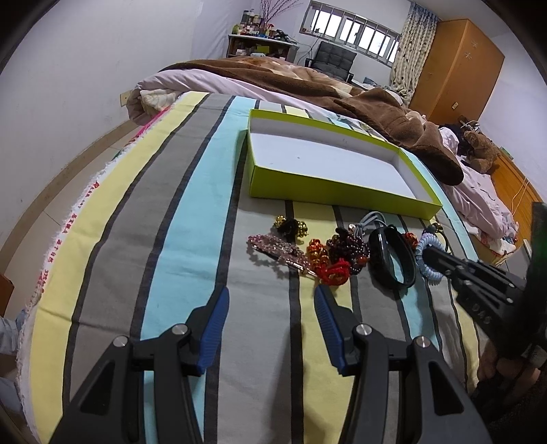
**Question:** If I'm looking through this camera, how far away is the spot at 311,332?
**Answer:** 5.1 in

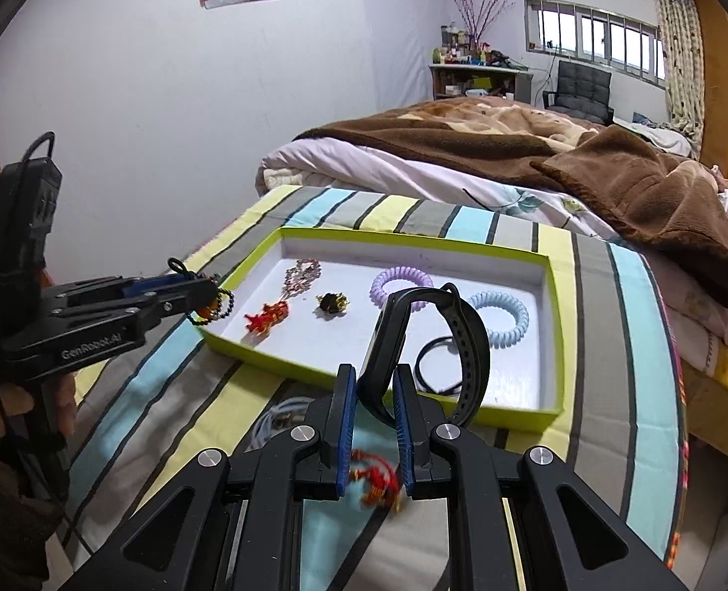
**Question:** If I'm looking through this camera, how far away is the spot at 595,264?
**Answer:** 10.4 in

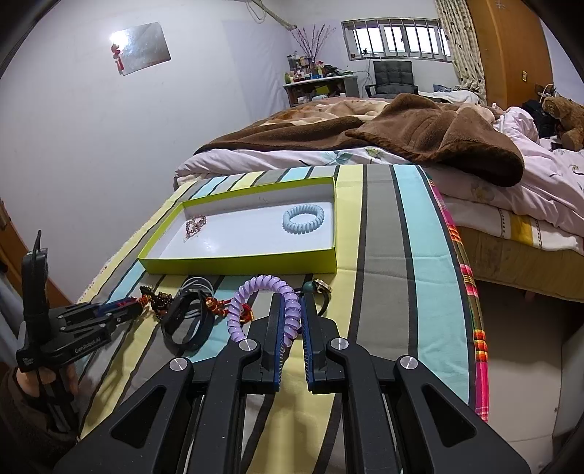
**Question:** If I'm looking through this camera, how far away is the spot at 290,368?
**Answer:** 6.2 in

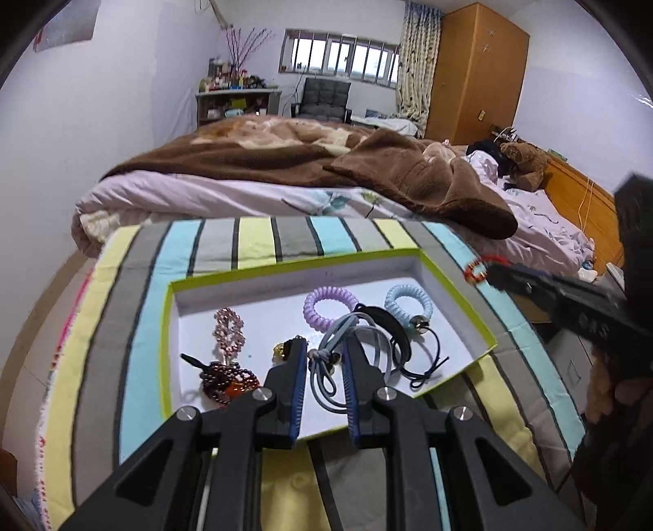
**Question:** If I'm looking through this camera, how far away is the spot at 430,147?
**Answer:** 33.4 in

